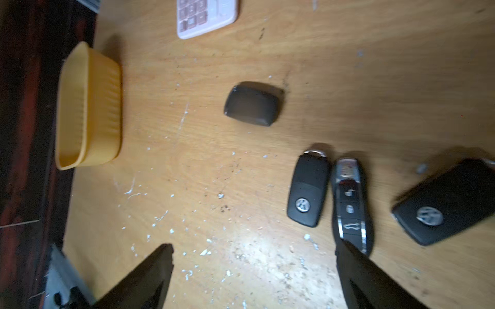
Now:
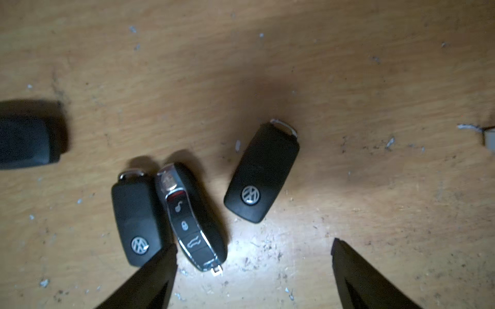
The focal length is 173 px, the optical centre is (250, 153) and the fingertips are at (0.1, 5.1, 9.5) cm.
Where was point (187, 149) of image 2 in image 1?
[365, 152]
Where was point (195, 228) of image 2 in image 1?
[358, 216]
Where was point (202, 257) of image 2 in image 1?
[352, 242]
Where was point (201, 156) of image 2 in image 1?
[377, 162]
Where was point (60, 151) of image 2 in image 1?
[273, 120]
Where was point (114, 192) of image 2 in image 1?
[299, 160]
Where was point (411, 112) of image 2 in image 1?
out of view
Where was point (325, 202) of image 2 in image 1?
out of view
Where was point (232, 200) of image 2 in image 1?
[403, 211]
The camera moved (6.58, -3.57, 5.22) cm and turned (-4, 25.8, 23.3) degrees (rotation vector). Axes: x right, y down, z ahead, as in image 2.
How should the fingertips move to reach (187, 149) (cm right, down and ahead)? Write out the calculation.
Match in image 1: (365, 152)
Lens distortion: small
With the camera's turn undone = (365, 152) rotated by (4, -25.8, -23.3) degrees = (266, 117)
Parallax in x = 266 - 187 = 79 px
Pixels from centre = 266 - 250 = 16 px
Depth = (focal length * move right - pixels from centre * move ahead) / parallax = (173 * 6.58 - 16 * 5.22) / 79 = (1138.34 - 83.52) / 79 = 1054.82 / 79 = 13.4 cm
Right of the camera = (x - centre x) * depth / focal length = (187 - 250) * 13.4 / 173 = -4.9 cm
Down from the camera = (y - centre y) * depth / focal length = (149 - 153) * 13.4 / 173 = -0.3 cm
From the fingertips = (right, down, depth) - fingertips = (-4.9, -0.3, 13.4) - (0.1, 5.1, 9.5) = (-5.0, -5.4, 3.9) cm
Between the fingers? no
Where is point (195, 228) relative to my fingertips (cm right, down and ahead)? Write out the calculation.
Match in image 1: (358, 216)
Lens distortion: small
With the camera's turn undone = (358, 216) rotated by (4, -25.8, -23.3) degrees = (280, 169)
Parallax in x = 280 - 195 = 85 px
Pixels from centre = 280 - 250 = 30 px
Depth = (focal length * move right - pixels from centre * move ahead) / parallax = (173 * 6.58 - 30 * 5.22) / 85 = (1138.34 - 156.6) / 85 = 981.74 / 85 = 11.5 cm
Right of the camera ≈ -3.7 cm
Down from the camera ≈ 4.7 cm
From the fingertips = (right, down, depth) - fingertips = (-3.7, 4.7, 11.5) - (0.1, 5.1, 9.5) = (-3.8, -0.4, 2.0) cm
Between the fingers? no
